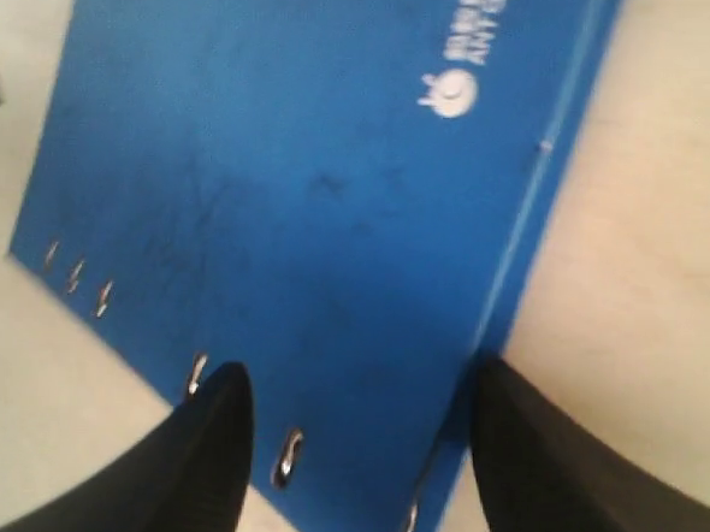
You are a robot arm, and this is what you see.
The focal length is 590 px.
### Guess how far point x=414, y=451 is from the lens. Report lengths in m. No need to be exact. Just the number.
0.12

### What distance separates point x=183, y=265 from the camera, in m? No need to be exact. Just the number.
0.17

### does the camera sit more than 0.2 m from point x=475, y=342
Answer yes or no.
no

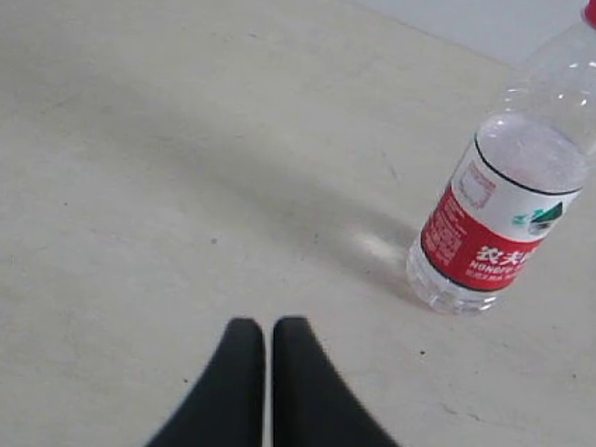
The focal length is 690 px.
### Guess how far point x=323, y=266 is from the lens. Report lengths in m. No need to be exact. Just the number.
0.46

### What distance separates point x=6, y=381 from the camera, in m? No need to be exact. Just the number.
0.36

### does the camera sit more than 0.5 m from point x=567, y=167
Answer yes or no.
no

